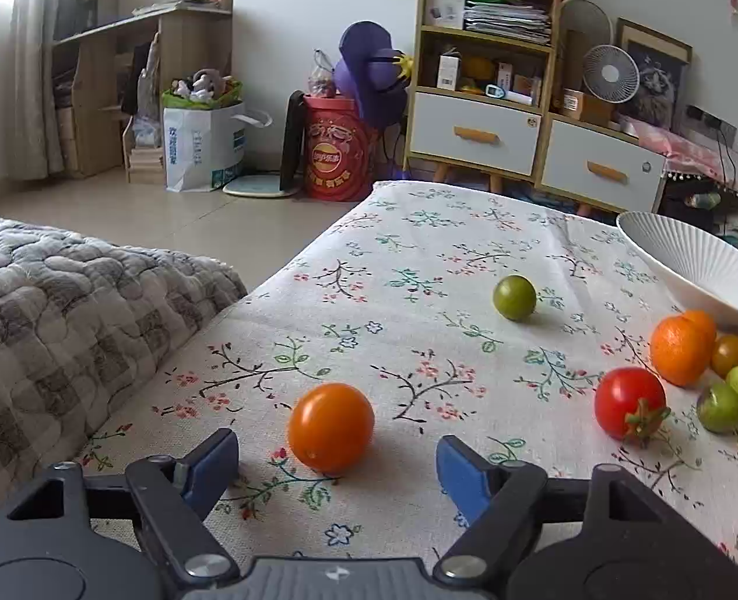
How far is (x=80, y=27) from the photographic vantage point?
5.006 ft

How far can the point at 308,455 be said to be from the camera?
0.143 metres

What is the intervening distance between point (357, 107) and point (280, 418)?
127.0 centimetres

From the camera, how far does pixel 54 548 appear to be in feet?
0.158

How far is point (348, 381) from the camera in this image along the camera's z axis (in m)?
0.198

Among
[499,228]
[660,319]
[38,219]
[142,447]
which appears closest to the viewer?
[142,447]

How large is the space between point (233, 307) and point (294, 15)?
154.1 cm

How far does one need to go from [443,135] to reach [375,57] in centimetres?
32.8

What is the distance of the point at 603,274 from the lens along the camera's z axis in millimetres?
330

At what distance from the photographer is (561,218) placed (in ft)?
1.458

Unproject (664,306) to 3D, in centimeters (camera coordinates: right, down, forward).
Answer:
(24.9, -0.1, 30.3)

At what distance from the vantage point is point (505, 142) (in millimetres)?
1142

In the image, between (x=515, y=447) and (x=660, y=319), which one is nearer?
(x=515, y=447)

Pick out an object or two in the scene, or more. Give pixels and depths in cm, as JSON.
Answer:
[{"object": "orange tomato", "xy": [331, 426], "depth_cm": 14.5}, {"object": "flowered tablecloth", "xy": [438, 267], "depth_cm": 30.9}, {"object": "grey quilted cushion", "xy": [30, 314], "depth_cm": 13.5}]

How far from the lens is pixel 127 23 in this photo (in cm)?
123.9

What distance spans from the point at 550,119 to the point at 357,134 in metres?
0.599

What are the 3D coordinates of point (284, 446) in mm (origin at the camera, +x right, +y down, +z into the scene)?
(-33, 57, 162)

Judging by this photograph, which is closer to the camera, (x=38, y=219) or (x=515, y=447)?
(x=515, y=447)
